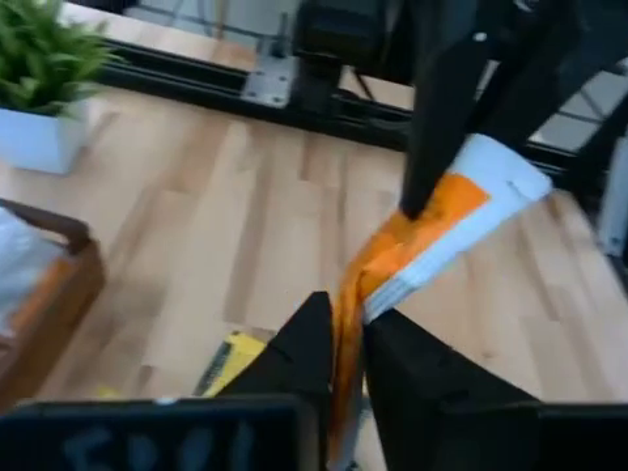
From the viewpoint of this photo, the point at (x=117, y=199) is 380 mm away.
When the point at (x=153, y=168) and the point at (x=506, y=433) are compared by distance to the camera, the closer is the point at (x=506, y=433).
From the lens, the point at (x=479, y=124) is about 98 mm away.
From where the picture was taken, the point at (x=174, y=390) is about 280 mm away.
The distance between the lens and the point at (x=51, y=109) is 326 mm.
